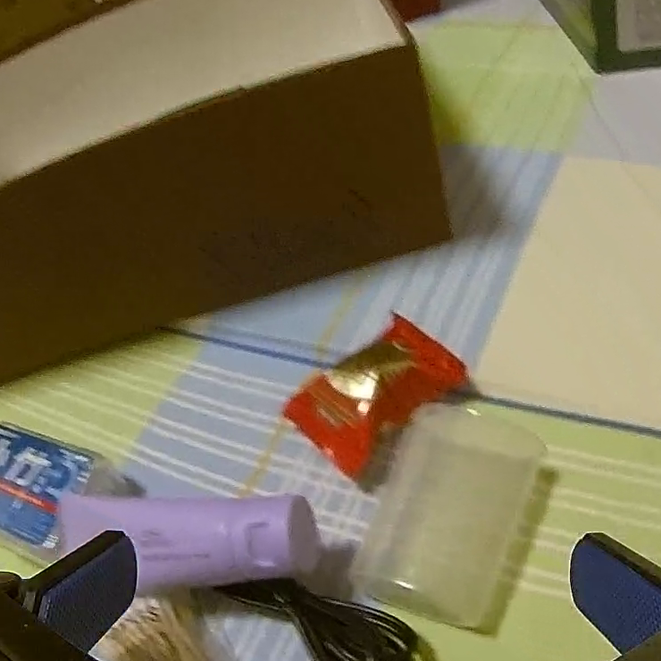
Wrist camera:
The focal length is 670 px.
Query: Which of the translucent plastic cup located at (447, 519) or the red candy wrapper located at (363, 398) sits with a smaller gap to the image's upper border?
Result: the red candy wrapper
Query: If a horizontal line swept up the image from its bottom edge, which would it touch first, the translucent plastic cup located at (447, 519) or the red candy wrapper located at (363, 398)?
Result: the translucent plastic cup
